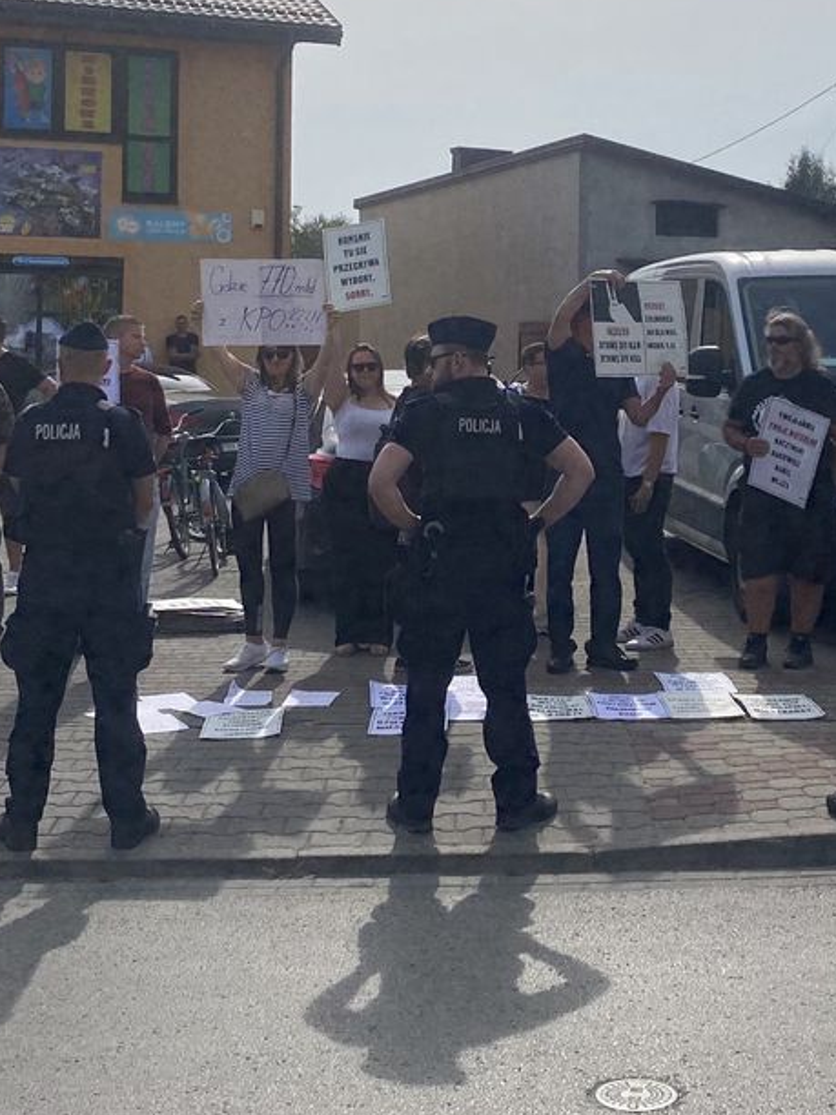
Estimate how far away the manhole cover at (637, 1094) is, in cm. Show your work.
Edges: (592, 1096), (681, 1096)
Real size ~ 20.7 cm
Size in pixels = 681 - 592 = 89 px
Focal length ~ 1710 px
Distance = focal length * real size / size in pixels = 1710 * 20.7 / 89 = 397.7 cm
